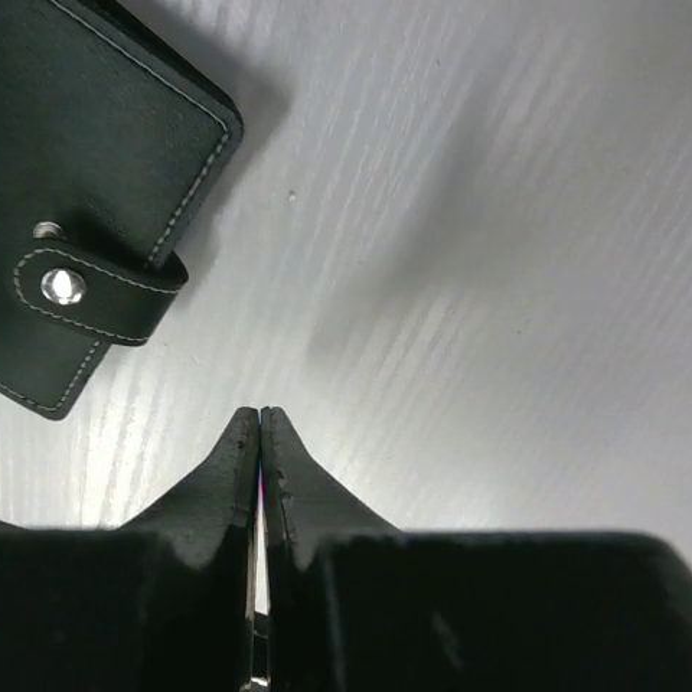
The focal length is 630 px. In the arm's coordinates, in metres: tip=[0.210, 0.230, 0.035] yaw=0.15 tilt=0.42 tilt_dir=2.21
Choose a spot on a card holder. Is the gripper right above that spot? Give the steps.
Card holder: pixel (58, 136)
Going straight down, the gripper lands at: (282, 352)
Gap right in the picture ≈ -0.050 m
Gap up in the picture ≈ 0.060 m
Picture right, in the arm's axes = (cos(yaw), sin(yaw)) = (cos(0.15), sin(0.15)) = (0.989, 0.149)
Picture up, in the arm's axes = (-sin(yaw), cos(yaw)) = (-0.149, 0.989)
Move = gap right * picture right + gap up * picture up = -0.050 * (0.989, 0.149) + 0.060 * (-0.149, 0.989) = (-0.058, 0.052) m
Goal = tip + move = (0.210, 0.230) + (-0.058, 0.052) = (0.152, 0.282) m
Distance to move = sqrt((-0.058)^2 + 0.052^2) = 0.078 m
Lined up (within 0.02 m)? 0.078 >= 0.02, so no
